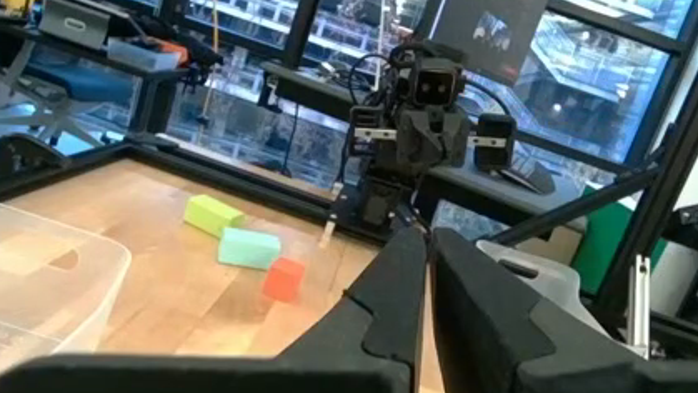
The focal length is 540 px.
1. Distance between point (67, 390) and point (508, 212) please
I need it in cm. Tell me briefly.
The distance from point (67, 390) to point (508, 212) is 109.9 cm.
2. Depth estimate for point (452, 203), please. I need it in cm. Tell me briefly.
From the viewpoint of this photo, point (452, 203) is 118.4 cm away.
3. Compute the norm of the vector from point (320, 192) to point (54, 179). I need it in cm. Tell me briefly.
The vector from point (320, 192) to point (54, 179) has a length of 39.1 cm.
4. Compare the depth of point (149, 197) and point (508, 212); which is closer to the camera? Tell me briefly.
Between point (149, 197) and point (508, 212), the one that comes first in depth is point (149, 197).
